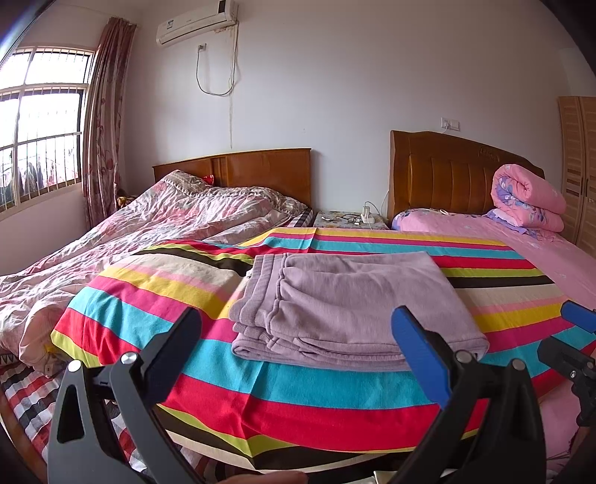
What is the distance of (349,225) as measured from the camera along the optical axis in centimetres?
145.0

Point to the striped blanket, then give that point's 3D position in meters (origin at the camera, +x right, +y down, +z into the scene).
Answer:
(283, 406), at (-0.014, 0.165, 0.192)

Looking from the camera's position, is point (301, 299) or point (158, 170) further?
point (158, 170)

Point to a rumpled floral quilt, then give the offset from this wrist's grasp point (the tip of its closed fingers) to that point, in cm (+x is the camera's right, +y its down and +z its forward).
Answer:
(123, 238), offset (-101.7, -7.1, 93.3)

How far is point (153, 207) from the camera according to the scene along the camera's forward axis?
4.751ft

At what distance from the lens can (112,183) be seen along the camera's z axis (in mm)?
1550

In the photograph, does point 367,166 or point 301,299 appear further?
point 367,166

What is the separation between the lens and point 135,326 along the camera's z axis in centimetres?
27.5

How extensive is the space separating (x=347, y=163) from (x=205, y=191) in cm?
110.6

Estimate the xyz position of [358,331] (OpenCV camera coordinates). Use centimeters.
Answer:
(6.9, 9.6, 23.6)

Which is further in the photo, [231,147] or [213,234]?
[231,147]

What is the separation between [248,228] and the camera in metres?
1.176

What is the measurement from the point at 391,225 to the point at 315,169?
71.3 centimetres

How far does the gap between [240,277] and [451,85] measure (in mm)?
2124

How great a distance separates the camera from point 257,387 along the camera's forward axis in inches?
8.44

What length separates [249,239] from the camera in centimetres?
114.5

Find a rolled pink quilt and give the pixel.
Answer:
[529,197]

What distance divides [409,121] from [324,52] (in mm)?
875

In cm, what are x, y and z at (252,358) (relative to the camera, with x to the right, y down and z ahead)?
(-5.4, 13.8, 25.0)

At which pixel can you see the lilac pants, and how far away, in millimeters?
(346, 309), 264 millimeters

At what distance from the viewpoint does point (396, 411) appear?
172 mm
